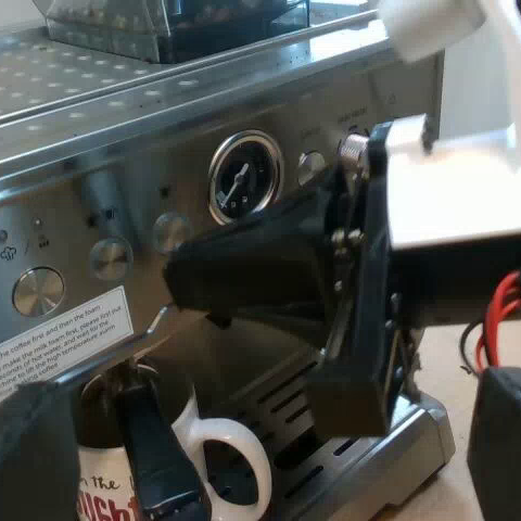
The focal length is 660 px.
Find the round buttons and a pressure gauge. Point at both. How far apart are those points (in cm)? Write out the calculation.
Round buttons: at (169, 231), depth ≈ 27.5 cm
Pressure gauge: at (243, 177), depth ≈ 29.5 cm
Offset across the image ≈ 4.0 cm
Depth offset = 29.5 - 27.5 = 2.0 cm
Distance = √(offset across the image² + depth offset²) = √(4.0² + 2.0²) = 4.5 cm
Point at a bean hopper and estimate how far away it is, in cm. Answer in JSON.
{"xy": [169, 23], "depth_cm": 31.6}
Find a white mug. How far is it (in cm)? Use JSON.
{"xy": [208, 434], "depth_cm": 36.6}
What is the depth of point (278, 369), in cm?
52.8
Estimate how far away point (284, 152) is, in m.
0.306
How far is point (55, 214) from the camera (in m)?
0.236
